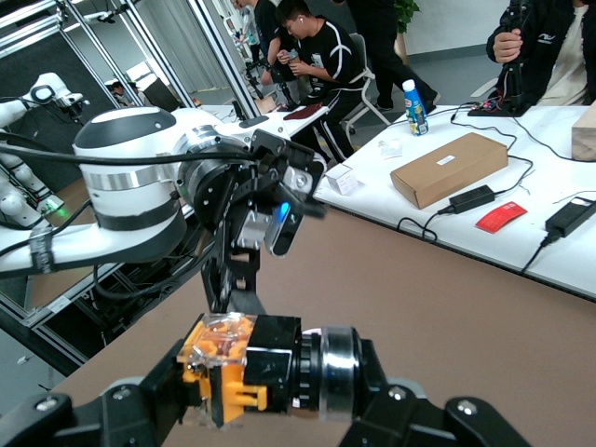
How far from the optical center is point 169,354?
0.137 m

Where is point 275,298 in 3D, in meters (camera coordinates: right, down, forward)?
(-0.074, 0.217, 1.065)

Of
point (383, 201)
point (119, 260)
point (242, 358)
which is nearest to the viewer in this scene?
point (242, 358)

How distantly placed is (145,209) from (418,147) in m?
1.260

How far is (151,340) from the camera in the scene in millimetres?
1151

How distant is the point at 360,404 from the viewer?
0.421ft

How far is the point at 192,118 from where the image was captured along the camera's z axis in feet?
1.199

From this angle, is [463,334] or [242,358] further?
[463,334]

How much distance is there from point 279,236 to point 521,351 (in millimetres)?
593

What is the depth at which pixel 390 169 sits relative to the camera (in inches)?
53.98

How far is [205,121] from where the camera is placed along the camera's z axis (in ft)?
1.191

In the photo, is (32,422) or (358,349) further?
(358,349)

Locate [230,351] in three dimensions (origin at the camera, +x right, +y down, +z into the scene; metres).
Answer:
(-0.025, 0.045, 0.127)

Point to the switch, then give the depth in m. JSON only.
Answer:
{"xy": [237, 369], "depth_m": 0.123}

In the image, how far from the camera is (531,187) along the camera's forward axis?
98.5cm

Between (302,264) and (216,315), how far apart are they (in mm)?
995

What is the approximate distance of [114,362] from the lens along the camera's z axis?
1.138 meters
